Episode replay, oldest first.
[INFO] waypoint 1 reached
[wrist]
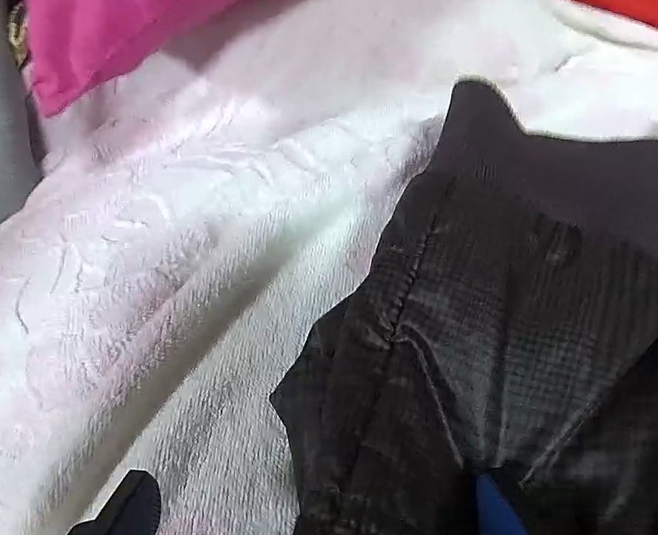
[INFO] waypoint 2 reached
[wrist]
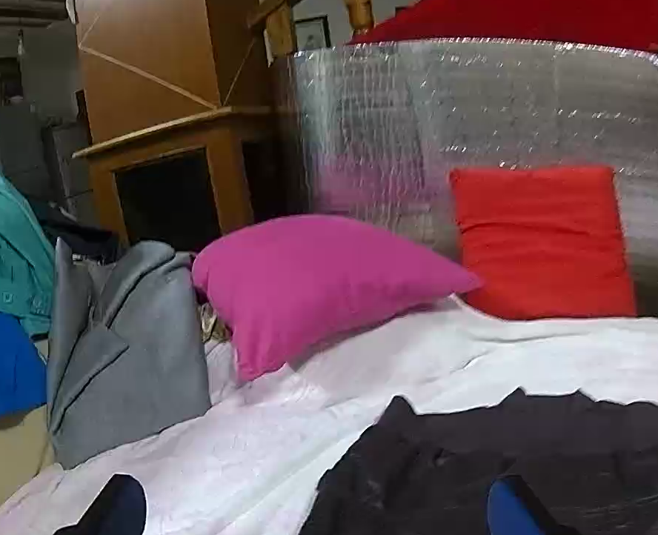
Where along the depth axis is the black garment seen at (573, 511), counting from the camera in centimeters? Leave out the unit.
30.0

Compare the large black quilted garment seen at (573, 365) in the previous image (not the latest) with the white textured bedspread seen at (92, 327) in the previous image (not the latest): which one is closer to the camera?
large black quilted garment

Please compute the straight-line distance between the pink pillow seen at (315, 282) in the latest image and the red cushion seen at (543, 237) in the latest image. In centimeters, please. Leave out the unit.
57.1

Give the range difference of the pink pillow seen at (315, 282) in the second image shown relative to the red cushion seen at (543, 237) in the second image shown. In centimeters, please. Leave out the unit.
-27.7

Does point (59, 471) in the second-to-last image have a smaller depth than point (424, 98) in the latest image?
Yes

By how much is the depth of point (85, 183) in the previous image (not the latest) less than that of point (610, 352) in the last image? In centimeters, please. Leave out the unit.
37.7

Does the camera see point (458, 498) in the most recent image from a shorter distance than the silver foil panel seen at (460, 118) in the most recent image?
Yes

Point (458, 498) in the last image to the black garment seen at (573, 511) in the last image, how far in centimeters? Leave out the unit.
10.9

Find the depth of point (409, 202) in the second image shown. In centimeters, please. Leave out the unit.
114.2

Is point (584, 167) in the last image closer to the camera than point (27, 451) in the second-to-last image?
No

